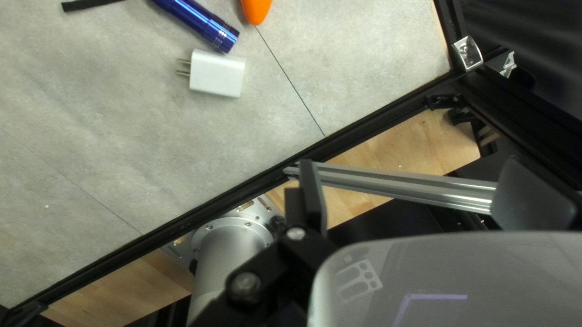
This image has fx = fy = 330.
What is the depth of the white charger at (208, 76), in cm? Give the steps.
Physical size: about 3.9 cm
Edges: (206, 92), (213, 53)
Size in the image = sqrt((213 - 206)^2 + (92 - 53)^2) = 40 px
Depth = focal length * physical size / size in the image = 330 * 3.9 / 40 = 32.2 cm
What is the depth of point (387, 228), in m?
0.56
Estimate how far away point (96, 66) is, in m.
0.34
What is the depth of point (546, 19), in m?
0.34
